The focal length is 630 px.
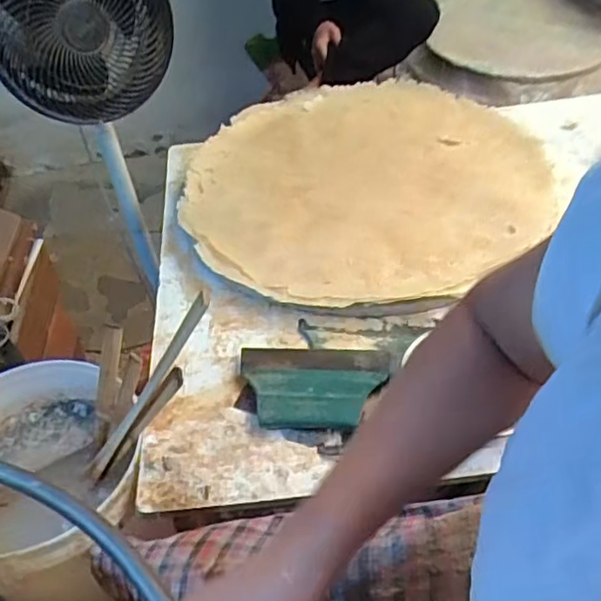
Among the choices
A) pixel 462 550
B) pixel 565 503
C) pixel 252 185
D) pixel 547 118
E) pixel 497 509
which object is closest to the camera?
pixel 565 503

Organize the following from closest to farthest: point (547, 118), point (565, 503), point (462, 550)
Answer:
point (565, 503)
point (462, 550)
point (547, 118)

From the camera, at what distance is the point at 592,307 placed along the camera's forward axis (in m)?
0.285

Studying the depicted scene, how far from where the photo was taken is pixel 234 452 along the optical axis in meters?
0.751

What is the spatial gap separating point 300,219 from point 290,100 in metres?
0.408

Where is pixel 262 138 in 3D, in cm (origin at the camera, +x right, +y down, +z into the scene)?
(-7.4, -31.6, 121.6)

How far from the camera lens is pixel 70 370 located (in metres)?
0.880

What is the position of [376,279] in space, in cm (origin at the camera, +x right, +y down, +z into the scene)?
(11.1, -3.1, 91.2)

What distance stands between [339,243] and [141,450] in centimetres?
43.4

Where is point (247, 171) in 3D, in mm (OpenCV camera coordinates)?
(-94, -230, 1111)

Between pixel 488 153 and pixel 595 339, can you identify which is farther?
pixel 488 153

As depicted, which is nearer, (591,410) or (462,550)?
(591,410)

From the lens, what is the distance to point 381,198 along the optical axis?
104.2 cm

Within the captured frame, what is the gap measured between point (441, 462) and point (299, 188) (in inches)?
28.98

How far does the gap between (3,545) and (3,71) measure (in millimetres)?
661

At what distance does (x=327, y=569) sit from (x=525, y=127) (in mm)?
1003

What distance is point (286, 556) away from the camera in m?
0.401

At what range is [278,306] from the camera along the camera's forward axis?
0.931 metres

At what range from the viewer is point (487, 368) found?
415 mm

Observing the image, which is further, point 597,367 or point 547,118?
point 547,118

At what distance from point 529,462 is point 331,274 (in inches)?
23.83

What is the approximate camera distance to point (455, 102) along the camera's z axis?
4.110ft

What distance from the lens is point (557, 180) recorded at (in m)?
1.057
